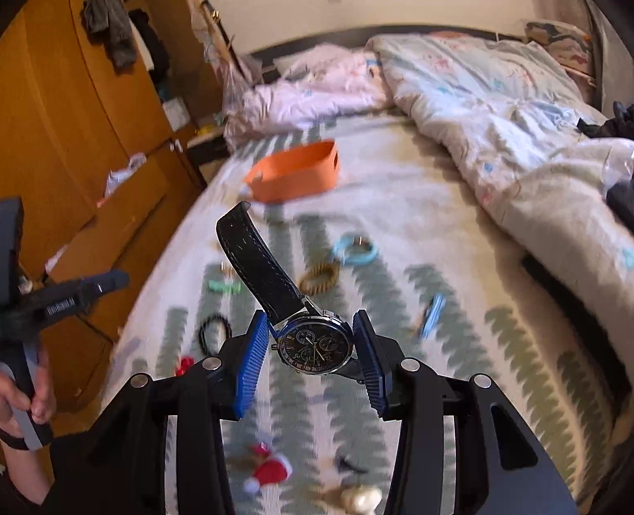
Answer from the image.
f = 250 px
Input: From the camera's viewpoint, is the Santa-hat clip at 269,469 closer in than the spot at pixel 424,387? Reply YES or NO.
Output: NO
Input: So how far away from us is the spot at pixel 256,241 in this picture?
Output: 12.2 centimeters
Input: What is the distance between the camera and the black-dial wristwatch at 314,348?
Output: 11.7 centimeters
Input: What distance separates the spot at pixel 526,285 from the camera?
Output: 25.2 centimeters
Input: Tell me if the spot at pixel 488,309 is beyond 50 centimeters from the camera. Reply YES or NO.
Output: NO
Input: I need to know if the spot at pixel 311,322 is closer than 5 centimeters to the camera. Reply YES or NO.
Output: NO
